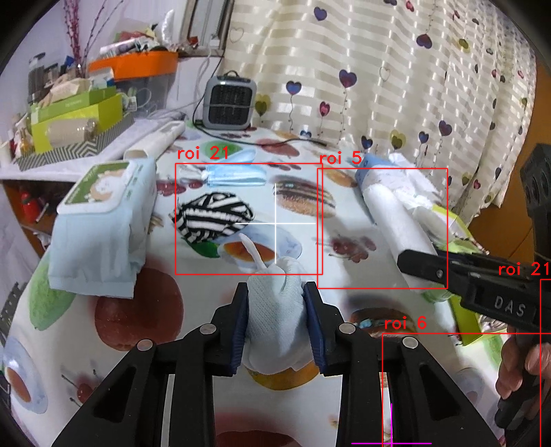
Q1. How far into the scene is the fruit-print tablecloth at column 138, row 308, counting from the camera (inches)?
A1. 5.4 in.

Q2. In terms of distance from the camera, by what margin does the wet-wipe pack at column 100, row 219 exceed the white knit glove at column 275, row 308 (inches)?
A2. 0.8 in.

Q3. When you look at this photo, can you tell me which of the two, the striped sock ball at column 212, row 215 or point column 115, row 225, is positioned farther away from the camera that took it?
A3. The striped sock ball at column 212, row 215.

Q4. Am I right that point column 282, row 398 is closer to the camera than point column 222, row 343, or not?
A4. No.

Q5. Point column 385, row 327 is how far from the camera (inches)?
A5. 6.6 in.

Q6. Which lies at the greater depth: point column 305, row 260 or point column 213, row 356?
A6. Point column 305, row 260.

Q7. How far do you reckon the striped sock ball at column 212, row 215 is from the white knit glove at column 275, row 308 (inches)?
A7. 4.2 in.

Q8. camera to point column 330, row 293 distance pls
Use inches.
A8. 7.4 in.

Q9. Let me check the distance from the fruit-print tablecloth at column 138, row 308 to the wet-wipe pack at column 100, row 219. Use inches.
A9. 3.0 in.

